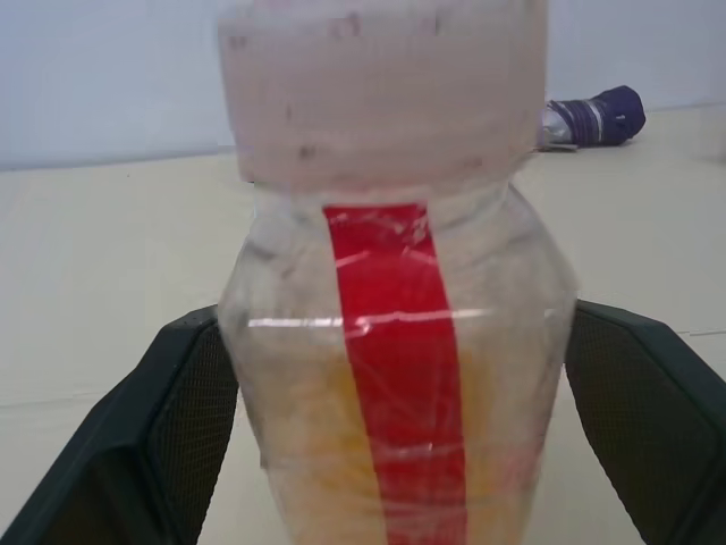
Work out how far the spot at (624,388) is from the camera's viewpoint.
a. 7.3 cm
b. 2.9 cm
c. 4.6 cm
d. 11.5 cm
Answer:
a. 7.3 cm
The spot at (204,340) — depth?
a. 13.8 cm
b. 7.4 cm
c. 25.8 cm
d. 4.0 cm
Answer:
b. 7.4 cm
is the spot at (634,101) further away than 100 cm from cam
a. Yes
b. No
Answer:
b. No
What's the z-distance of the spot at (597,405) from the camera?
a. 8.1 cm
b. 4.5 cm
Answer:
a. 8.1 cm
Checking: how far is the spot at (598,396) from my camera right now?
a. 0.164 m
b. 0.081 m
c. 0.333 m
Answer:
b. 0.081 m
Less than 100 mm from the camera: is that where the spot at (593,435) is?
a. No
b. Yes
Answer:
b. Yes
